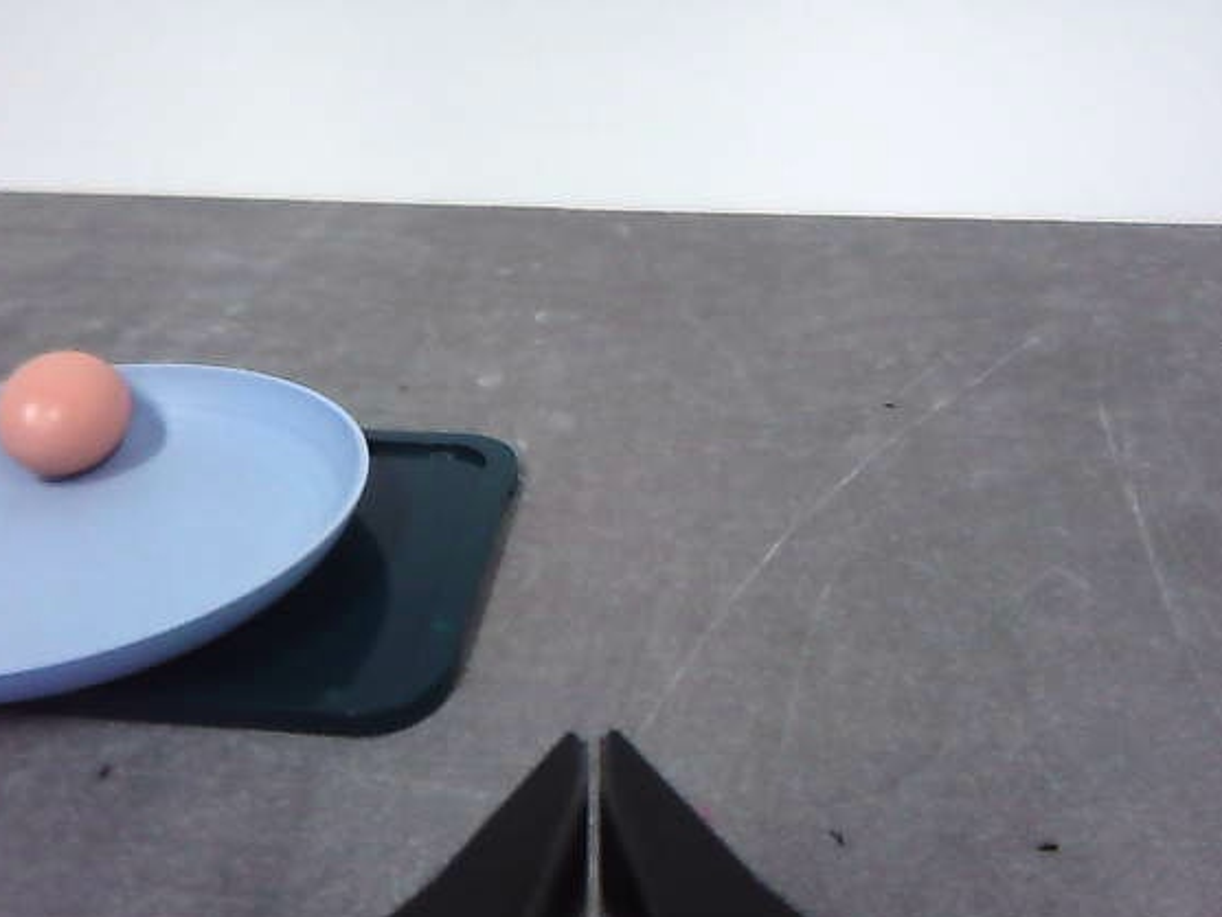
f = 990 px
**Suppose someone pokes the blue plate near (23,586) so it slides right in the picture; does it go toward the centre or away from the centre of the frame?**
Toward the centre.

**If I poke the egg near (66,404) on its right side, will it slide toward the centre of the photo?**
No.

